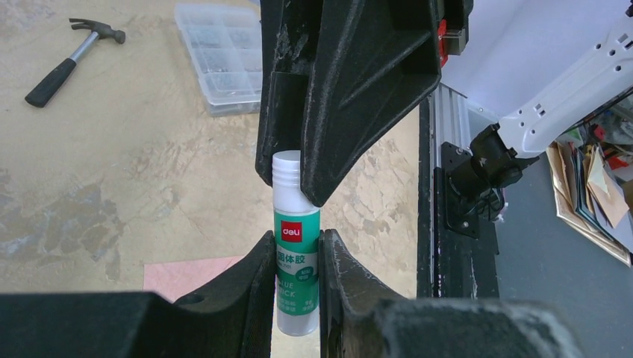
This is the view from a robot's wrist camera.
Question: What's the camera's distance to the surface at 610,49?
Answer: 35.8 cm.

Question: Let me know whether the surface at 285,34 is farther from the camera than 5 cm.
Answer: Yes.

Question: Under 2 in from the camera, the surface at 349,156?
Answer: No.

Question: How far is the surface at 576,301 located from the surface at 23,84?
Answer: 90.6 cm.

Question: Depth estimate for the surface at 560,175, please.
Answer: 72.9 cm.

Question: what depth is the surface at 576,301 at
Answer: 56.8 cm.

